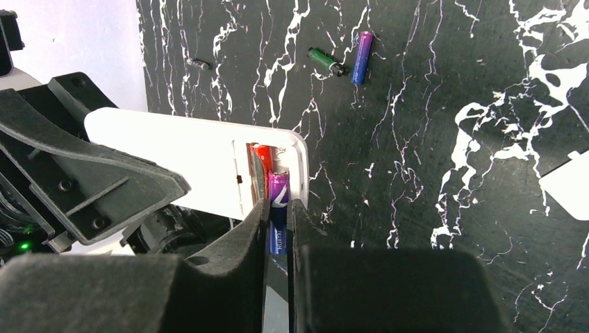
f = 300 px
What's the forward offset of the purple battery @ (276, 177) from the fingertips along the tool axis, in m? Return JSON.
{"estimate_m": 0.006}
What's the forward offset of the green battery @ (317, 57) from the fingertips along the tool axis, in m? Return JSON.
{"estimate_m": 0.181}
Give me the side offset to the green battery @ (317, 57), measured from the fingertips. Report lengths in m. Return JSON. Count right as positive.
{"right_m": 0.032}
